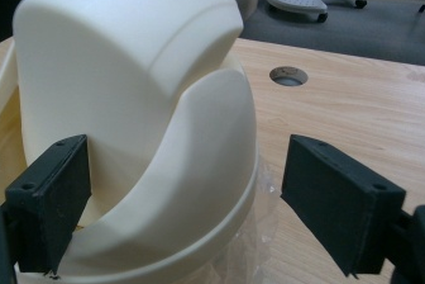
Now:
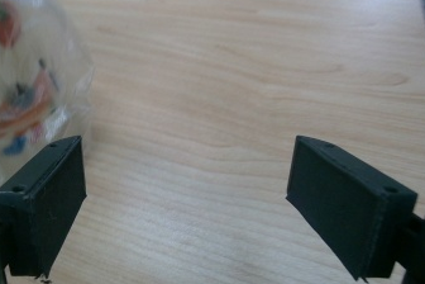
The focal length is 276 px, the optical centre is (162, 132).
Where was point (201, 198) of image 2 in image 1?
out of view
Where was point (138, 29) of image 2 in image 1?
[267, 152]
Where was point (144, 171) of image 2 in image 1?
out of view
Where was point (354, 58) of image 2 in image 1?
out of view
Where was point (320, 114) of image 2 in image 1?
out of view
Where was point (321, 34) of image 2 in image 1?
out of view
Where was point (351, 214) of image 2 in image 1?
on the gripper
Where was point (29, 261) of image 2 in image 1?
on the gripper
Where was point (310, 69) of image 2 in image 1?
out of view
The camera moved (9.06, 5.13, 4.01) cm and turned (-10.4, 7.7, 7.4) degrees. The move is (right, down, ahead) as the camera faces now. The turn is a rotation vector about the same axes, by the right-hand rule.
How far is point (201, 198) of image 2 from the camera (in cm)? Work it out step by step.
Match in image 1: out of view, so can't triangulate
Estimated depth ~ 16.2 cm
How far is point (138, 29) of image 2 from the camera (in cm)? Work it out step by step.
Match in image 1: (267, 152)
Lens distortion: small
Corrected for the turn = (267, 152) rotated by (10.4, -7.7, -7.4) degrees = (225, 91)
Parallax in x = 225 - 138 = 87 px
Pixels from centre = 225 - 162 = 63 px
Depth = (focal length * move right - pixels from centre * move ahead) / parallax = (276 * 9.06 - 63 * 4.01) / 87 = (2500.56 - 252.63) / 87 = 2247.93 / 87 = 25.8 cm
